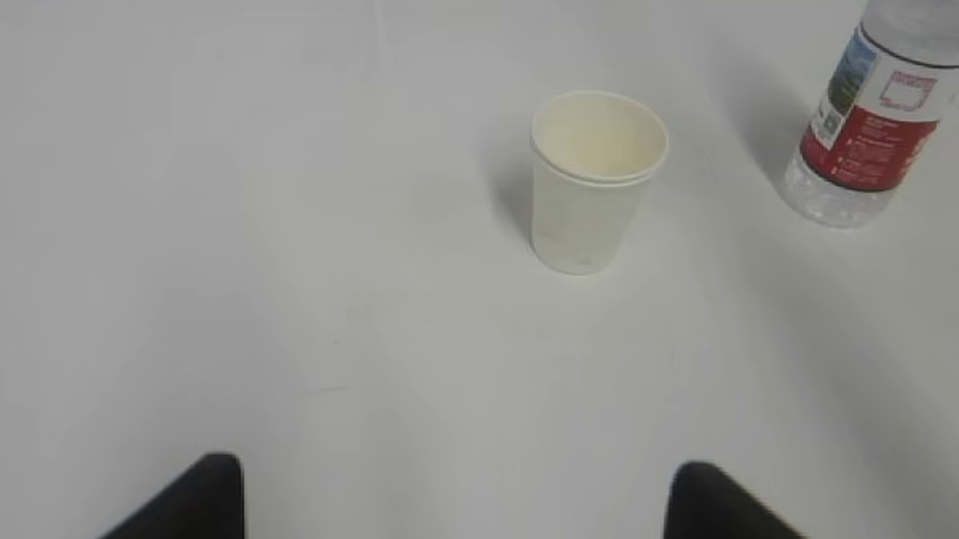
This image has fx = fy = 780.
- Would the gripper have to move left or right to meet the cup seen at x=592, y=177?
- Right
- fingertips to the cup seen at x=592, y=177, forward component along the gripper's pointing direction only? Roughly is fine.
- 28cm
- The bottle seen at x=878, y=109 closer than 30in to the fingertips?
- Yes
